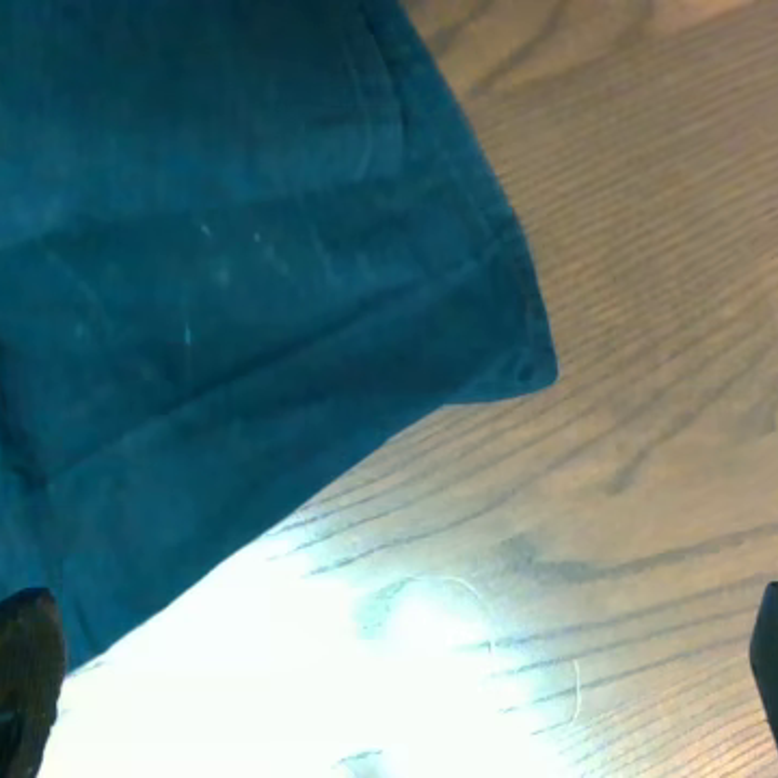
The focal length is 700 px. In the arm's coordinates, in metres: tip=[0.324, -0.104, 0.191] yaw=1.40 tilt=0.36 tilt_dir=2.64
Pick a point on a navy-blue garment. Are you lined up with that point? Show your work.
Navy-blue garment: at (122, 251)
Spot straight below the gripper: (346, 424)
Gap right in the image ≈ -0.090 m
Gap up in the image ≈ 0.070 m
Image right, in the arm's axes = (cos(yaw), sin(yaw)) = (cos(1.40), sin(1.40)) = (0.170, 0.985)
Image up, in the arm's axes = (-sin(yaw), cos(yaw)) = (-0.985, 0.170)
Move = gap right · image right + gap up · image up = -0.090 · (0.170, 0.985) + 0.070 · (-0.985, 0.170) = (-0.084, -0.077) m
Goal = tip + move = (0.324, -0.104) + (-0.084, -0.077) = (0.240, -0.181) m
Length of the move = √((-0.084)² + (-0.077)²) = 0.114 m
Lined up (within 0.02 m)? 0.114 ≥ 0.02, so no
